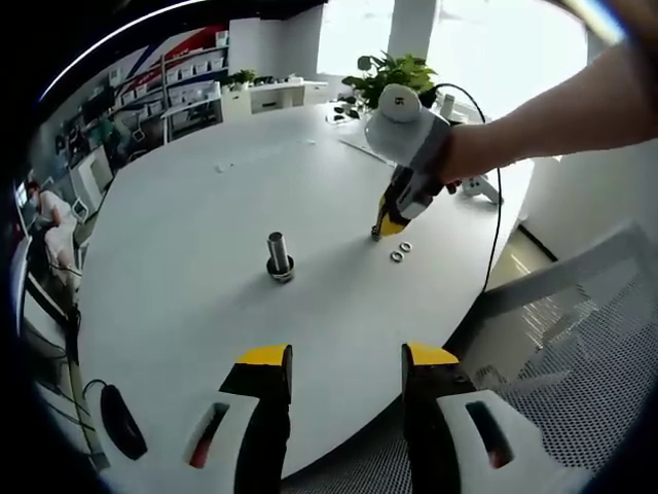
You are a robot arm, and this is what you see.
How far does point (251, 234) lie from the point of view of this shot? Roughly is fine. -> Looks like 33 centimetres.
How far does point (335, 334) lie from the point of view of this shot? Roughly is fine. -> Looks like 23 centimetres.
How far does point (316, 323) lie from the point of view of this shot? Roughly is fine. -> Looks like 24 centimetres.
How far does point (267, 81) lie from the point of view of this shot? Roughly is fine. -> Looks like 284 centimetres.
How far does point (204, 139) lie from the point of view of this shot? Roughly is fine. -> Looks like 66 centimetres.
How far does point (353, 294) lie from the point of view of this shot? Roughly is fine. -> Looks like 27 centimetres.
